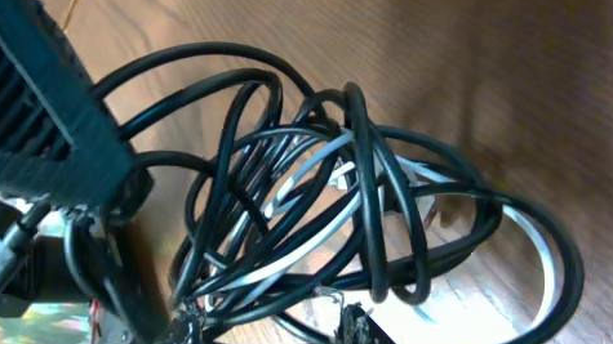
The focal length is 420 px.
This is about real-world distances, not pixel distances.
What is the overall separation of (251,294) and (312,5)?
0.788 feet

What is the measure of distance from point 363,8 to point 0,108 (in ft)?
0.76

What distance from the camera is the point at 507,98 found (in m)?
0.20

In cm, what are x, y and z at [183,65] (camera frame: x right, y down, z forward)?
(-12.5, -10.9, 42.1)

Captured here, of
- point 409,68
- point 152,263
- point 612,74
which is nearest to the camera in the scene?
point 612,74

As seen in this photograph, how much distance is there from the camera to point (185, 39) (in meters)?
0.43

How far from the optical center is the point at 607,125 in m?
0.18

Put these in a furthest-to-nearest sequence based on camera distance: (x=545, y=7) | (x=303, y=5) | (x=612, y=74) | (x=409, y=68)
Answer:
(x=303, y=5) → (x=409, y=68) → (x=545, y=7) → (x=612, y=74)

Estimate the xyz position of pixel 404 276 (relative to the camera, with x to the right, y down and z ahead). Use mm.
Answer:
(31, 34, 137)

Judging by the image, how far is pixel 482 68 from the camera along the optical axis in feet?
0.71

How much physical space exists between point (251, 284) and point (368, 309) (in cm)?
11.5

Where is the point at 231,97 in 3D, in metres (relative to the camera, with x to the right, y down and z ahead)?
(-0.064, -0.063, 0.353)

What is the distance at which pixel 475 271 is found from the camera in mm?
197

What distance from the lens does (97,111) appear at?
0.329ft

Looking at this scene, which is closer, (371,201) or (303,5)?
(371,201)

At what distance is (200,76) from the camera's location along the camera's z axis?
39.5cm

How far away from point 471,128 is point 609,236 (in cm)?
7.2

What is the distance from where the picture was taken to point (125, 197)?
0.10 m

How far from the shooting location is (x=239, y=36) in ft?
1.20

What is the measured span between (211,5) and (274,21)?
108 mm

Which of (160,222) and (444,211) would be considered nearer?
(444,211)

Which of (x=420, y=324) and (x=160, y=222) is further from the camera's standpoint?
(x=160, y=222)
